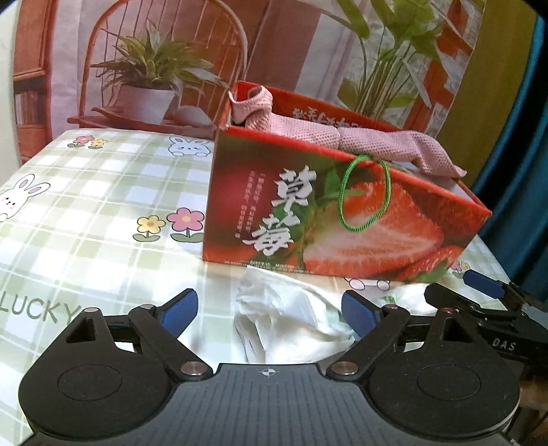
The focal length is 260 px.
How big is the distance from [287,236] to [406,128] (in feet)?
1.67

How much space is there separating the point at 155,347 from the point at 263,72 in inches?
20.81

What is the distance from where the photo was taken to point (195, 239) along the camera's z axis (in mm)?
241

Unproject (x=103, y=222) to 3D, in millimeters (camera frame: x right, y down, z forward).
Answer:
(-173, -5, 223)

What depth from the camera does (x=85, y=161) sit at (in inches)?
11.53

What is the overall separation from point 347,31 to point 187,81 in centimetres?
35.4

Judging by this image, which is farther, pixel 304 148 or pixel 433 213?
pixel 433 213

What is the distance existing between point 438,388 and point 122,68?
0.66 meters

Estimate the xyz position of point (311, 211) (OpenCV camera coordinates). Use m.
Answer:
(0.030, -0.012, 0.190)

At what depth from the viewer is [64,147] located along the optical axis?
311mm

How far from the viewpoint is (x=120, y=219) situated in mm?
233

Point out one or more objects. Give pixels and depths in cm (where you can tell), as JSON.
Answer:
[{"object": "red strawberry box", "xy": [342, 219], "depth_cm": 19.6}, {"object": "knitted pink garment", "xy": [342, 140], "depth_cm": 27.8}, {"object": "worktop", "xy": [85, 192], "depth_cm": 24.7}, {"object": "crumpled white cloth", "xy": [284, 318]}]

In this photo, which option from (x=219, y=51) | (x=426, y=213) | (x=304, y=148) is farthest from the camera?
(x=219, y=51)

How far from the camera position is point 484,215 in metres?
0.21

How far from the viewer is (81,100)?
44.9 centimetres

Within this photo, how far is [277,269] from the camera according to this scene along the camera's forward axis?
23.2 cm

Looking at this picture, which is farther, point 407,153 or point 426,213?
point 407,153

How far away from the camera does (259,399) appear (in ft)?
0.16
